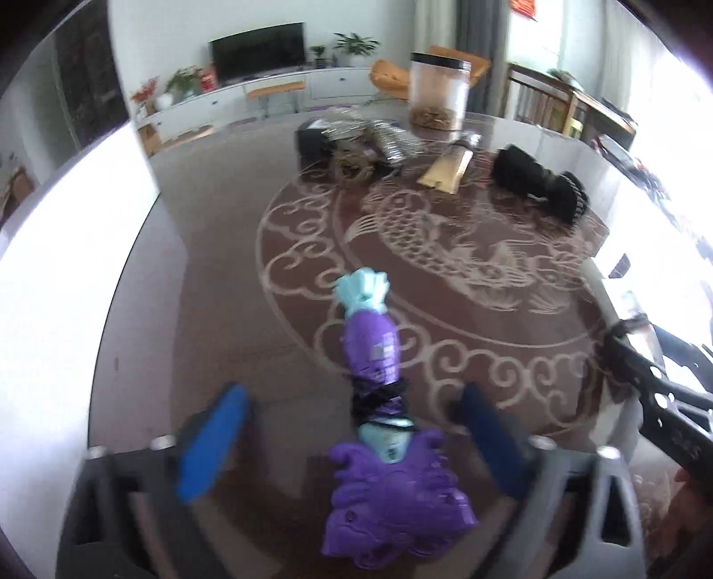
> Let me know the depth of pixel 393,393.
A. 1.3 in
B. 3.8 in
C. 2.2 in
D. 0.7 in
B. 3.8 in
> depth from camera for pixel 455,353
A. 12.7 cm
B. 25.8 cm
A. 12.7 cm
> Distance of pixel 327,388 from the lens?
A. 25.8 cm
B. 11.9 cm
B. 11.9 cm
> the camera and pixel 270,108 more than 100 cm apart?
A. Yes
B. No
A. Yes
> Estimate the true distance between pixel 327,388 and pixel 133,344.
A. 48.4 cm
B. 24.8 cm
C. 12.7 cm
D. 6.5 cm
C. 12.7 cm
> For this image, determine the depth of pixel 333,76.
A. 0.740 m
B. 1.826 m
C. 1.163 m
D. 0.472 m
B. 1.826 m
